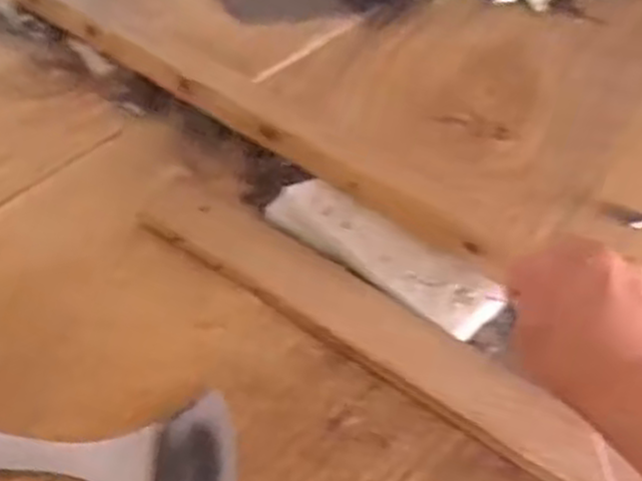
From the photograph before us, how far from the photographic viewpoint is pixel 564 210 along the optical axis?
0.504 meters

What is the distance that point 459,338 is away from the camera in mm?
463

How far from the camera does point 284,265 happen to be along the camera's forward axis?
1.609ft

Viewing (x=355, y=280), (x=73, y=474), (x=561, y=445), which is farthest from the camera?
(x=355, y=280)

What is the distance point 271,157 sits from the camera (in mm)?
546

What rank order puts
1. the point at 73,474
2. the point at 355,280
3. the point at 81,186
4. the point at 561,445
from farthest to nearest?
1. the point at 81,186
2. the point at 355,280
3. the point at 561,445
4. the point at 73,474

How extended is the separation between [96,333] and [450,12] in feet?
1.314

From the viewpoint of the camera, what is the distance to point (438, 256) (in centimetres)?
49.0

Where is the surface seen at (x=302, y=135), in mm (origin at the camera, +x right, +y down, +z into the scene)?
(-14, -72, 550)

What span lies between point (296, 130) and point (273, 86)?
1.90 inches

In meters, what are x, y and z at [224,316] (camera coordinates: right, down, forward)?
(-0.057, 0.045, 0.463)

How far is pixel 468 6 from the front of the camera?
0.673 meters

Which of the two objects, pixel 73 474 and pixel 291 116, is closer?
pixel 73 474

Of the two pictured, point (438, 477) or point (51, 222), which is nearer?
point (438, 477)

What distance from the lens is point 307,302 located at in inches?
18.70

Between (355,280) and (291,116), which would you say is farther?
(291,116)

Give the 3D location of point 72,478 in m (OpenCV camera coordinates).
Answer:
(-0.122, 0.117, 0.382)

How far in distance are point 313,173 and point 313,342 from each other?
127 millimetres

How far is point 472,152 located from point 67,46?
1.095 feet

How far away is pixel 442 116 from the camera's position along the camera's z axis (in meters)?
0.567

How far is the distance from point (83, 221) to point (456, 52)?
315 mm

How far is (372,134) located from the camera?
550mm

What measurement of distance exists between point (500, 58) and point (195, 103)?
9.37 inches
